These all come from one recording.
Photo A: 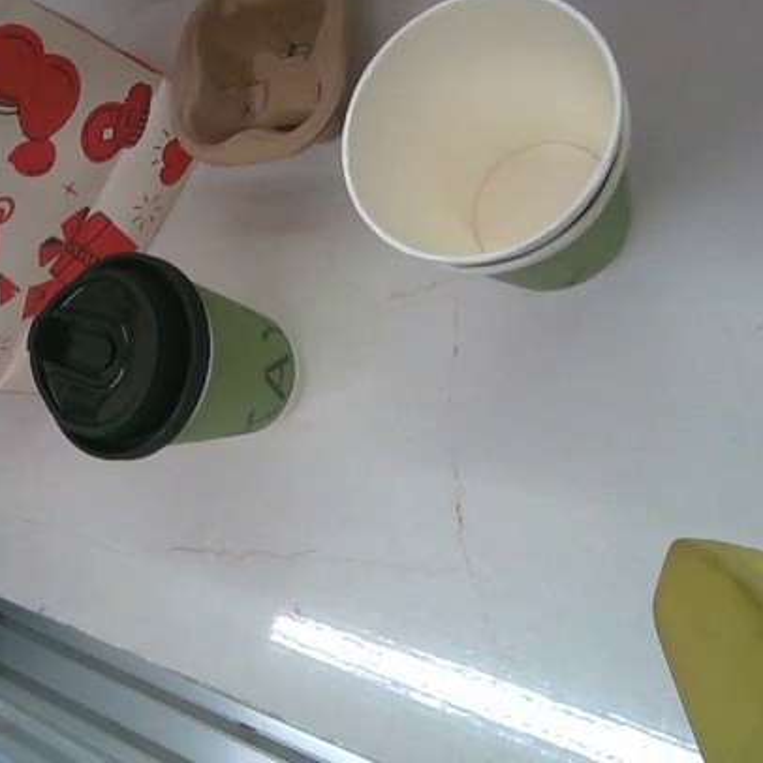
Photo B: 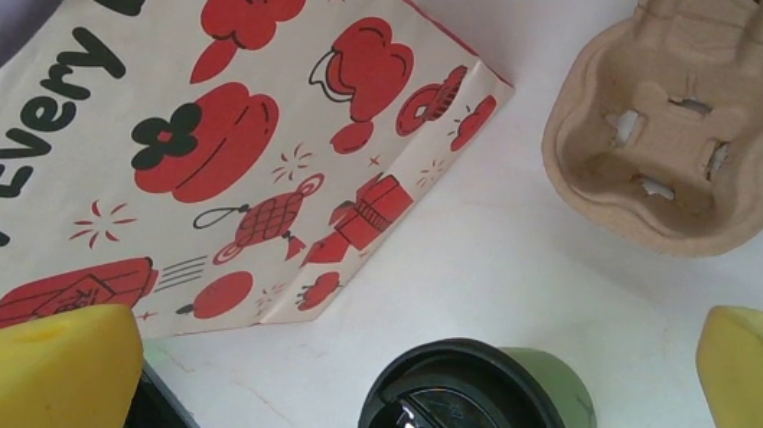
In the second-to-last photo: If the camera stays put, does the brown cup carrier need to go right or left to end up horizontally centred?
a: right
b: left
a
